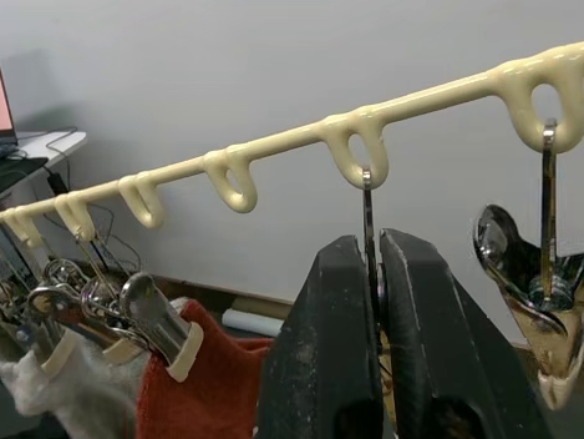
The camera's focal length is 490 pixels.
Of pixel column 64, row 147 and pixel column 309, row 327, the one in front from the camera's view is pixel column 309, row 327.
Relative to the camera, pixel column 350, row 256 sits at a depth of 85 millimetres.
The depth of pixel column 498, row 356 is 66 millimetres.
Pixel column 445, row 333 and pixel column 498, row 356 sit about 8 millimetres from each other.
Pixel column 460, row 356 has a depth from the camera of 64 millimetres.
